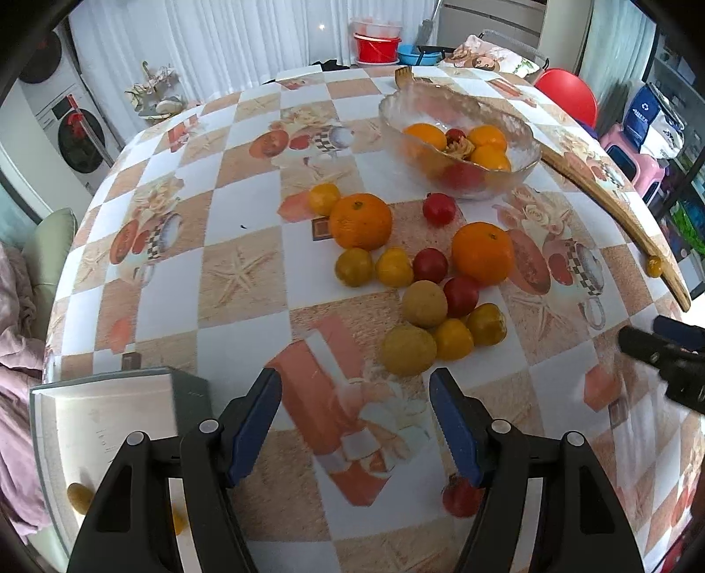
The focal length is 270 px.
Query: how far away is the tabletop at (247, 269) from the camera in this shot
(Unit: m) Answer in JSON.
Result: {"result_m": 0.166}
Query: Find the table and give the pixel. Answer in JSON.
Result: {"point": [229, 282]}
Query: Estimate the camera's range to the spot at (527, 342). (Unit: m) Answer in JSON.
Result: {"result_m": 0.137}
